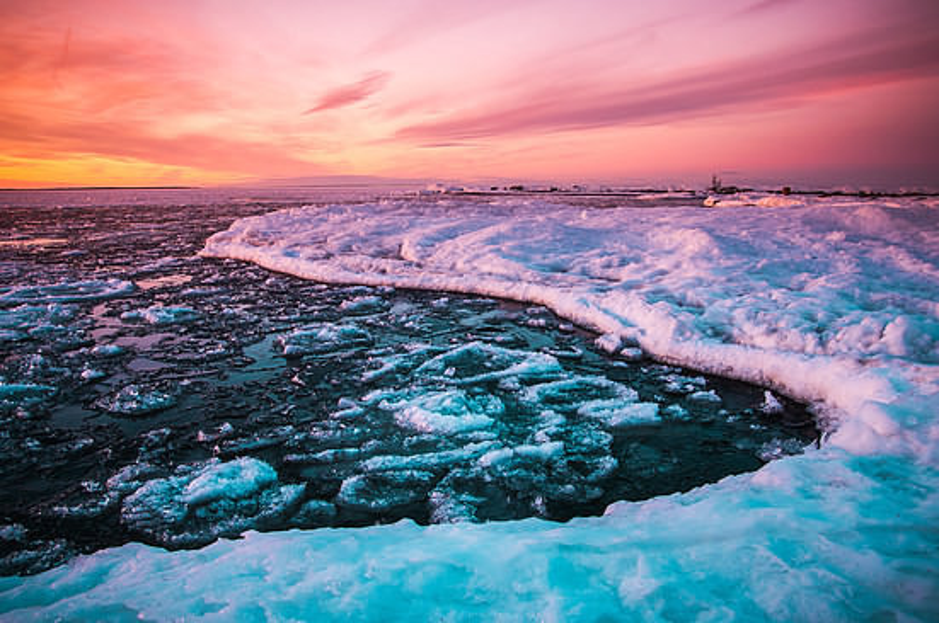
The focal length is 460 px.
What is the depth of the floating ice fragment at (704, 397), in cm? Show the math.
Endpoints: (688, 397), (719, 396)
Physical size ≈ 30.8 cm
Apparent size = √((719 − 688)² + (397 − 396)²) = 31 px
Distance = focal length × physical size / apparent size = 460 × 30.8 / 31 = 457.0 cm
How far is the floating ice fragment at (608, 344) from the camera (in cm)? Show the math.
Endpoints: (594, 342), (625, 342)
Physical size ≈ 40.6 cm
Apparent size = 625 − 594 = 31 px
Distance = focal length × physical size / apparent size = 460 × 40.6 / 31 = 602.5 cm
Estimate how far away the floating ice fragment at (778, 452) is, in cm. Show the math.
Endpoints: (757, 456), (803, 443)
Physical size ≈ 38.0 cm
Apparent size = √((803 − 757)² + (456 − 443)²) = 48 px
Distance = focal length × physical size / apparent size = 460 × 38.0 / 48 = 364.2 cm
